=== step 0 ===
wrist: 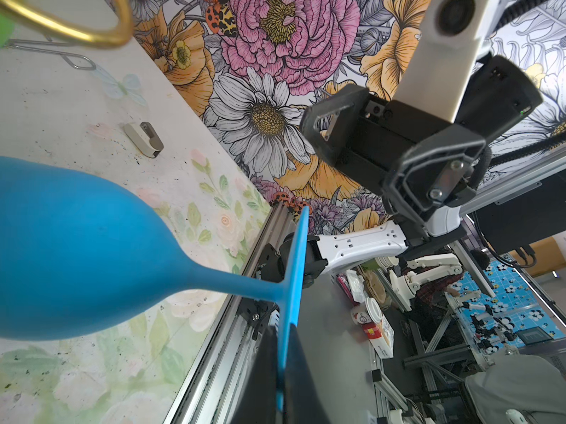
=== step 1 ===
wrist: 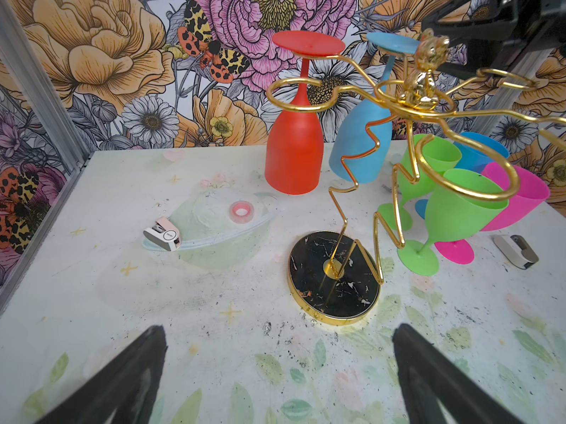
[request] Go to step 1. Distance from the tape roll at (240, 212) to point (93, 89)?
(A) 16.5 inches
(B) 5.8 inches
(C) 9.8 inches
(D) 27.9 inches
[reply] A
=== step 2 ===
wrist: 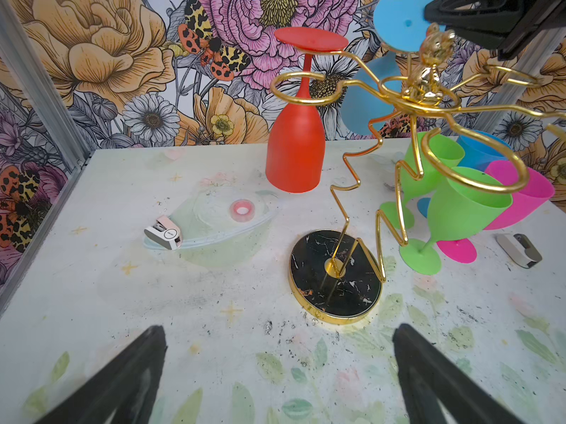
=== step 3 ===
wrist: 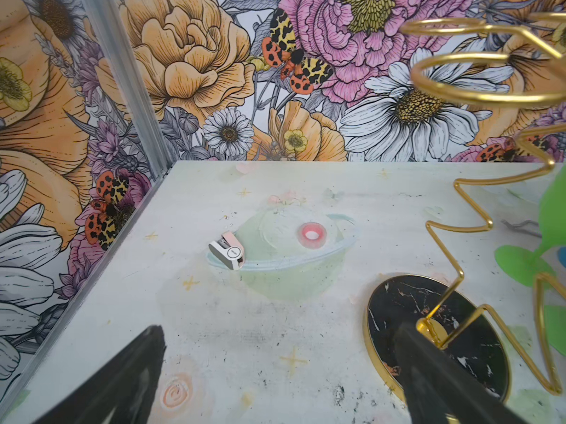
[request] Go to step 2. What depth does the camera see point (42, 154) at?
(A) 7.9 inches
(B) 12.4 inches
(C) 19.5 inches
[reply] C
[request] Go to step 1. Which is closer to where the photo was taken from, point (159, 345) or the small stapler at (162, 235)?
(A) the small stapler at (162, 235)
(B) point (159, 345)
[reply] B
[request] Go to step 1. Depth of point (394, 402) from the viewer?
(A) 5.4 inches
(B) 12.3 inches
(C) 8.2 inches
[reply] B
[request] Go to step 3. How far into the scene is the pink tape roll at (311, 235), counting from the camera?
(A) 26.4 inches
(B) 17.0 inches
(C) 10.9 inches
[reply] B
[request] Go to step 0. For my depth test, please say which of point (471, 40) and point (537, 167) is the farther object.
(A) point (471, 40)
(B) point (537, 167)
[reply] B
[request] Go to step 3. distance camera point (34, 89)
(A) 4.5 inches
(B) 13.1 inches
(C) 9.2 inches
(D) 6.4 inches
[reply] B
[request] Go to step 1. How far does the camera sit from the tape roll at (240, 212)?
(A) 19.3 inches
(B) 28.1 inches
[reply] A
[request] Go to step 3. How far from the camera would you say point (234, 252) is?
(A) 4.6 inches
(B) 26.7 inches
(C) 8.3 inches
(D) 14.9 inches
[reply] D
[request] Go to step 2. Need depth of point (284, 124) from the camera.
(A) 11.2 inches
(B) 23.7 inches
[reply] A
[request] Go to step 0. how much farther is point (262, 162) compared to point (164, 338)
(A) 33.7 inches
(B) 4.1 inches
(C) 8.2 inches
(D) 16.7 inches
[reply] D
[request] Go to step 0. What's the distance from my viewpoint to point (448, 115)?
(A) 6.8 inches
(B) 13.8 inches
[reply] A
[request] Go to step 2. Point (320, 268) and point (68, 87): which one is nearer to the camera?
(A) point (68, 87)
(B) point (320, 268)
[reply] B
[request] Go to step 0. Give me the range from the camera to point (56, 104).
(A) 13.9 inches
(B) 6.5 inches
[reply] A
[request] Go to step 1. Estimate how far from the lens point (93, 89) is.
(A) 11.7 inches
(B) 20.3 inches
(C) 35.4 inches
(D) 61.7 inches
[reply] B
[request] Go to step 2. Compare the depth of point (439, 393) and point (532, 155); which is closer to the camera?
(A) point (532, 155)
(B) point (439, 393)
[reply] B
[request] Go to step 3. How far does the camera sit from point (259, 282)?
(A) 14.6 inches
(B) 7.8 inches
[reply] A
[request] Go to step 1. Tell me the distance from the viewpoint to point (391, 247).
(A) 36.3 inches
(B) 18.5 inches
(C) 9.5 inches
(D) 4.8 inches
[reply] B
